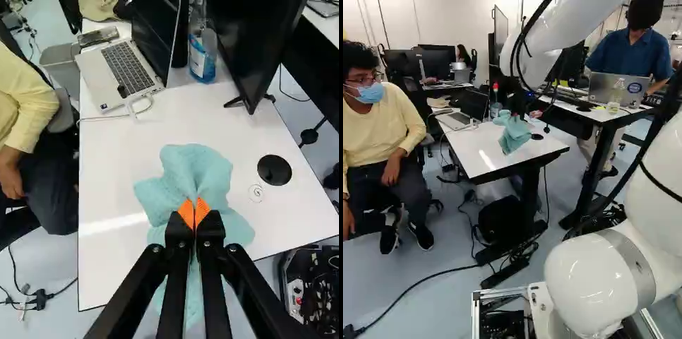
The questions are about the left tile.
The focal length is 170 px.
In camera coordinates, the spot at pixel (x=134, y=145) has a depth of 50.0 cm.
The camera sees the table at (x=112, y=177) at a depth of 46.5 cm.
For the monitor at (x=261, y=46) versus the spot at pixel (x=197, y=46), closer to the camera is the monitor at (x=261, y=46).
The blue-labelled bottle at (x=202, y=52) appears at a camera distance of 49.2 cm.
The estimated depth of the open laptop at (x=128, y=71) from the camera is 61.9 cm.
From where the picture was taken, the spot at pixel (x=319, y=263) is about 78.4 cm away.
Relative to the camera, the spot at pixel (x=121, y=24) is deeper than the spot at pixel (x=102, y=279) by 40.0 cm.
